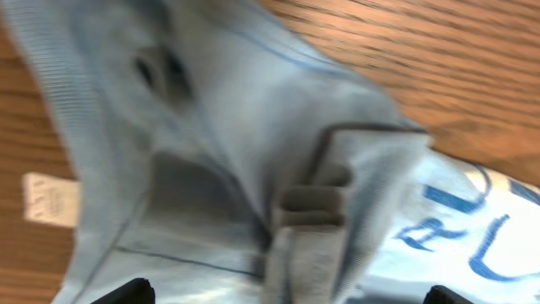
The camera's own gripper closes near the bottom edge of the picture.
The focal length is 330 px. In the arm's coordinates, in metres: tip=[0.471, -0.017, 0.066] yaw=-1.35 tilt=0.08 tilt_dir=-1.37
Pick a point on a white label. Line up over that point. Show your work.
White label: at (52, 194)
Going straight down, the gripper lands at: (280, 217)
Error right in the image ~ -0.107 m
Error up in the image ~ -0.002 m
Image right, in the arm's axes = (cos(yaw), sin(yaw)) = (cos(-1.35), sin(-1.35)) = (0.219, -0.976)
Image up, in the arm's axes = (-sin(yaw), cos(yaw)) = (0.976, 0.219)
Move = error right * image right + error up * image up = -0.107 * (0.219, -0.976) + (-0.002) * (0.976, 0.219) = (-0.025, 0.104) m
Target = tip + move = (0.471, -0.017) + (-0.025, 0.104) = (0.446, 0.087) m
Length of the move = sqrt((-0.025)**2 + 0.104**2) = 0.107 m
Lined up before the move (within 0.02 m)? 0.107 >= 0.02, so no
